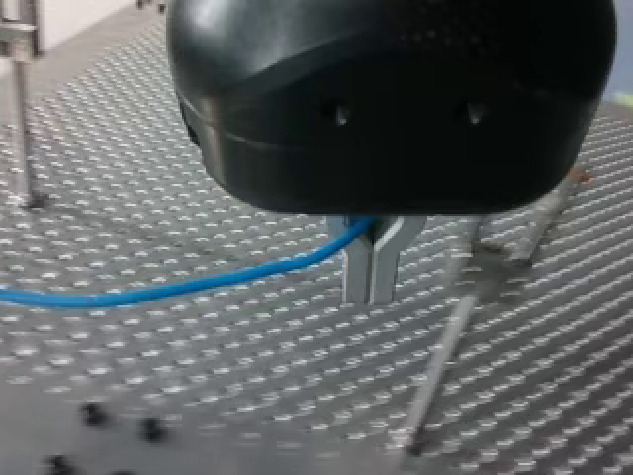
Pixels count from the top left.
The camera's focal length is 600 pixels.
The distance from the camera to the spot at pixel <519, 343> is 39 cm.
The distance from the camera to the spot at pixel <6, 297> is 33 cm.
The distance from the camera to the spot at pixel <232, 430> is 30 cm.
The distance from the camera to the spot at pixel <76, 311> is 34 cm.
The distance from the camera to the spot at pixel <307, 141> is 8 cm.
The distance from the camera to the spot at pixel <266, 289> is 39 cm.
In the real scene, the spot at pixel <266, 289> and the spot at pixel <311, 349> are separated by 6 cm, point to point.
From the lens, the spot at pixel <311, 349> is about 35 cm away.
